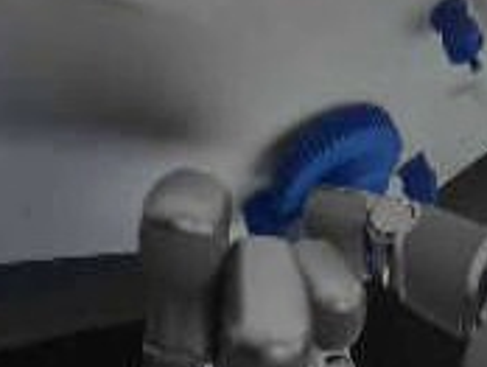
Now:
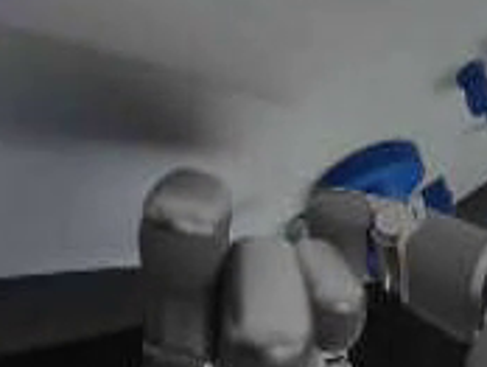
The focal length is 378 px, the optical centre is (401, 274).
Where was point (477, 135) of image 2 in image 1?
[461, 100]
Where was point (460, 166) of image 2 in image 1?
[443, 138]
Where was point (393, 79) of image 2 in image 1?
[351, 12]
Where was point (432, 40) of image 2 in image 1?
out of view
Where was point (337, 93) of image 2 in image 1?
[280, 29]
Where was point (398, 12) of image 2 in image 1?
out of view
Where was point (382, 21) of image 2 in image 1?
out of view
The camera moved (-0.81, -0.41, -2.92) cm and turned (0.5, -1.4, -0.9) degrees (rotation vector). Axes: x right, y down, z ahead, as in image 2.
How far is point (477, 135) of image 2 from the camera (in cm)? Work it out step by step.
Same point in image 1: (461, 100)
Lens distortion: too large to triangulate
Estimated depth ~ 21.1 cm
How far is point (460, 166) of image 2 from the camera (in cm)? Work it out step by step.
Same point in image 1: (443, 138)
Lens distortion: too large to triangulate
Estimated depth ~ 24.2 cm
